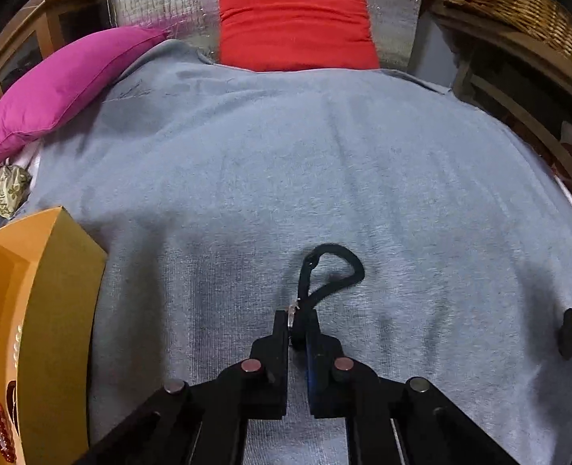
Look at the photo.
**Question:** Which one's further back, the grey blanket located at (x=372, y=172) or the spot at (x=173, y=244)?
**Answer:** The grey blanket located at (x=372, y=172).

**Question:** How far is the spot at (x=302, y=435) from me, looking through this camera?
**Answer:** 0.089m.

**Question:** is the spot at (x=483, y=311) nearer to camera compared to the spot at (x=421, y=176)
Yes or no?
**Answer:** Yes.

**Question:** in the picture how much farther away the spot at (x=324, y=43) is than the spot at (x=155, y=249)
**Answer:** 0.295m.

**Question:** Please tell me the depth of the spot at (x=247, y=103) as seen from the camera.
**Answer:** 0.292m.

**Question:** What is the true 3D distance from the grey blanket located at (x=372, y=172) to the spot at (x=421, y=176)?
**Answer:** 0.048m.

